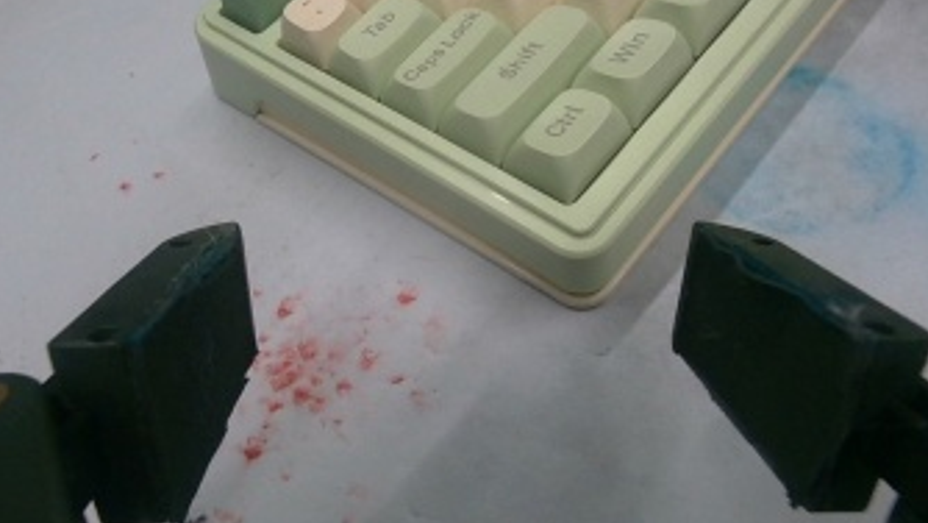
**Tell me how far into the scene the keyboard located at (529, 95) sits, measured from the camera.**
About 5.1 in from the camera.

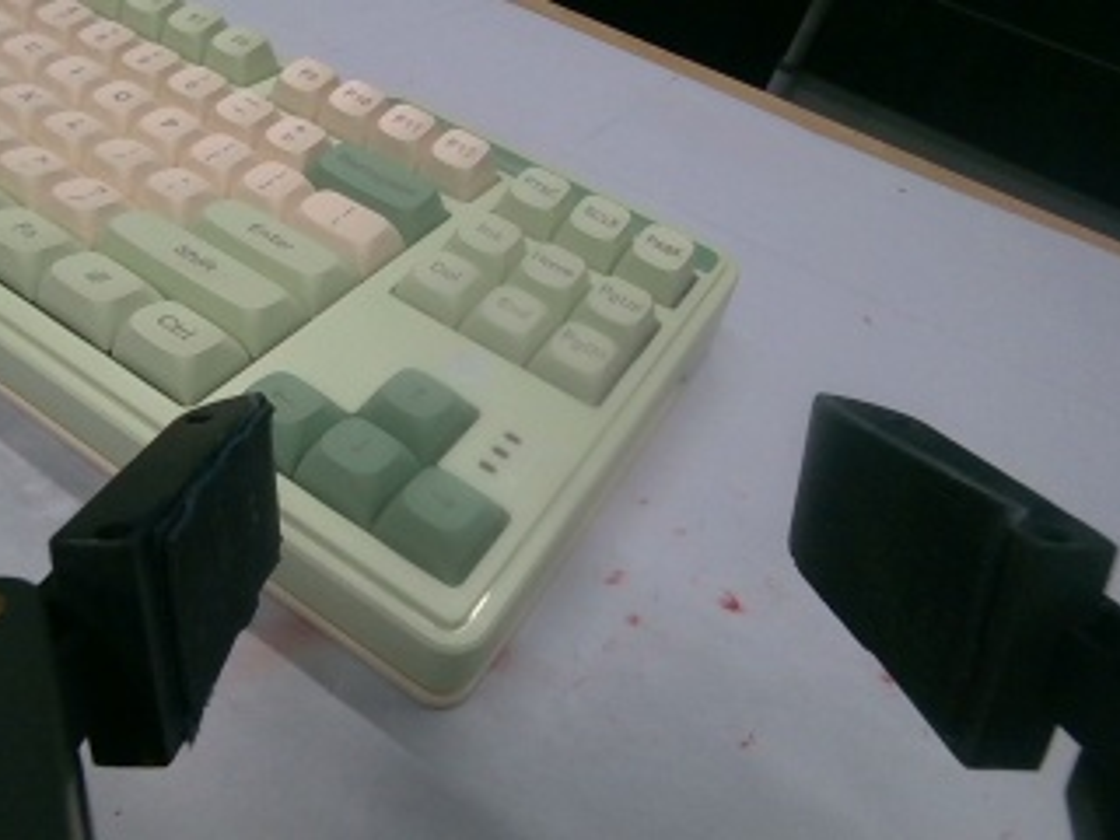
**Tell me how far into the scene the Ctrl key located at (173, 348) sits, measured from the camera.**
About 6.0 in from the camera.

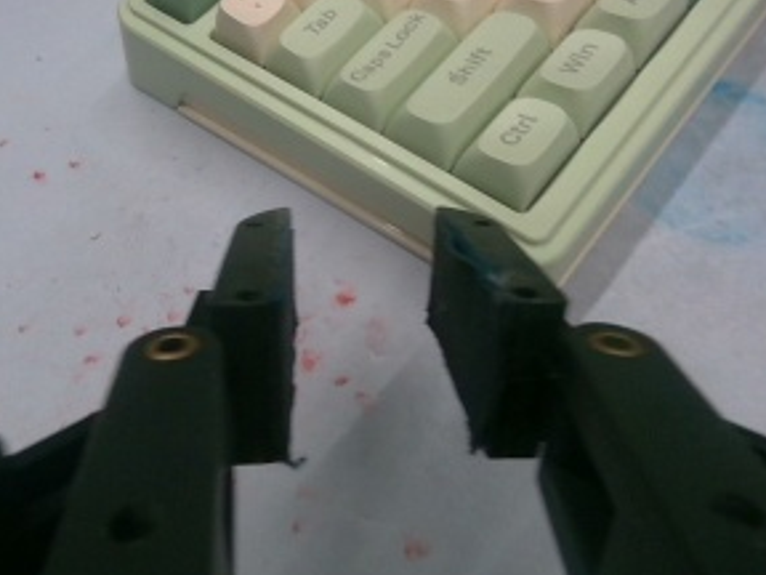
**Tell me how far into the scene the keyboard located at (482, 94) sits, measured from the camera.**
About 4.9 in from the camera.

